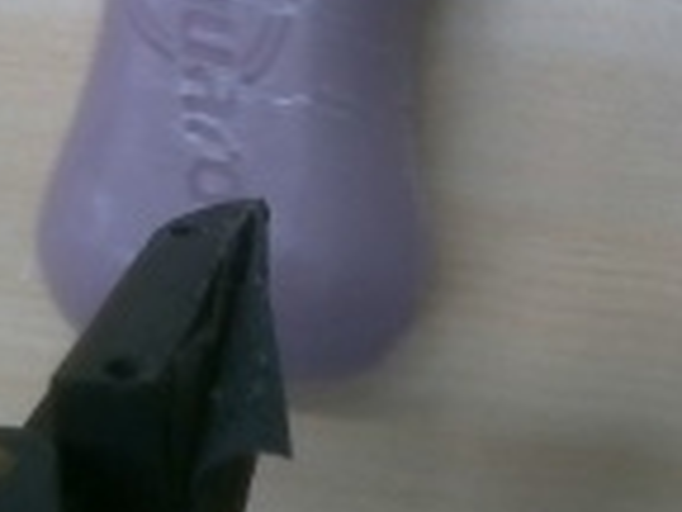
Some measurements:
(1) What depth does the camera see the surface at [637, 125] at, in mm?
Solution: 143mm
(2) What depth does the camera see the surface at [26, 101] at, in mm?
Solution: 167mm
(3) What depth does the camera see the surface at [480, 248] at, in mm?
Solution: 149mm
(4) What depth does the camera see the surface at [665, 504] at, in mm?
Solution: 144mm
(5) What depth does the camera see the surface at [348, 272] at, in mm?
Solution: 127mm
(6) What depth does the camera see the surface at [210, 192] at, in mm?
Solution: 128mm
